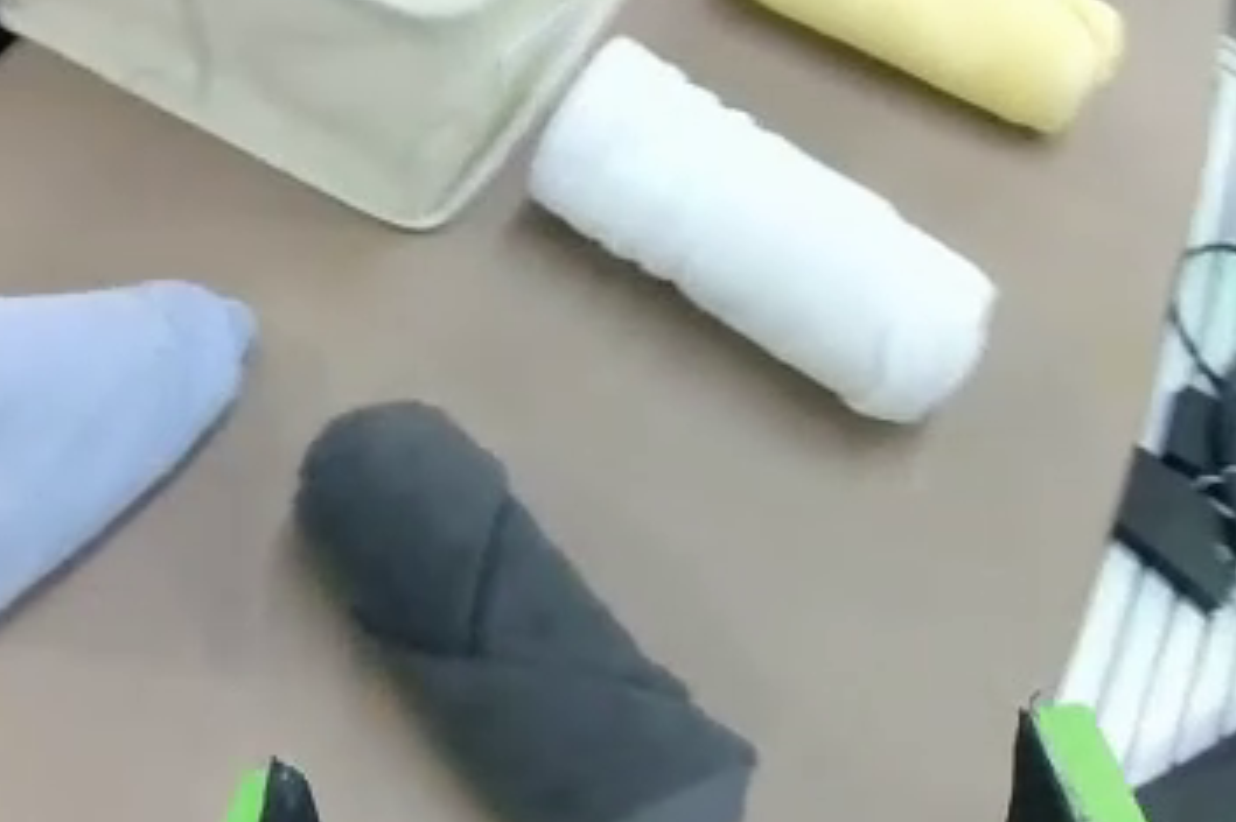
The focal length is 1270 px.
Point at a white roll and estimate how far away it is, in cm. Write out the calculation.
Location: (663, 173)
Opposite edges: (560, 105), (972, 370)
Span in pixels = √((972 − 560)² + (370 − 105)²) = 490 px
Real span ≈ 21.2 cm
Distance from the camera = focal length × real span / span in pixels = 1270 × 21.2 / 490 = 54.9 cm
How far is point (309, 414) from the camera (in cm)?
53.6
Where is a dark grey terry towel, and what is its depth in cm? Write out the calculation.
Location: (593, 757)
Opposite edges: (426, 722), (583, 583)
Span in pixels = √((583 − 426)² + (722 − 583)²) = 210 px
Real span ≈ 7.5 cm
Distance from the camera = focal length × real span / span in pixels = 1270 × 7.5 / 210 = 45.4 cm
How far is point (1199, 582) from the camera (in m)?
0.718
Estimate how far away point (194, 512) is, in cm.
50.9
